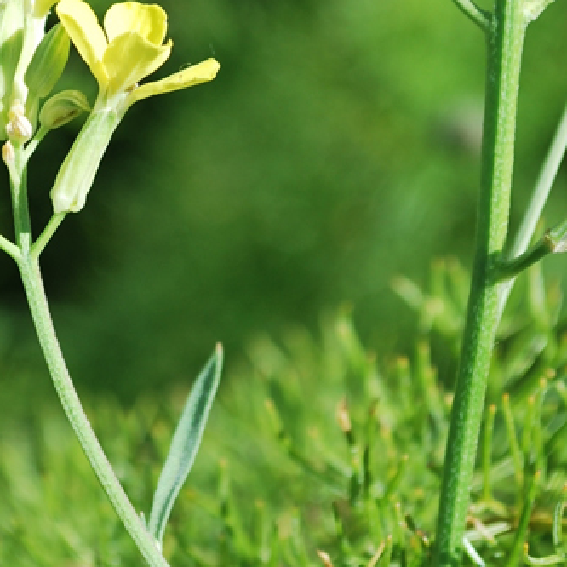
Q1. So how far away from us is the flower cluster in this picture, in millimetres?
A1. 133 mm

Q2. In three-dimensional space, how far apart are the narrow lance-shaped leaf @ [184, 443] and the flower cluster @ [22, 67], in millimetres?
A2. 29 mm

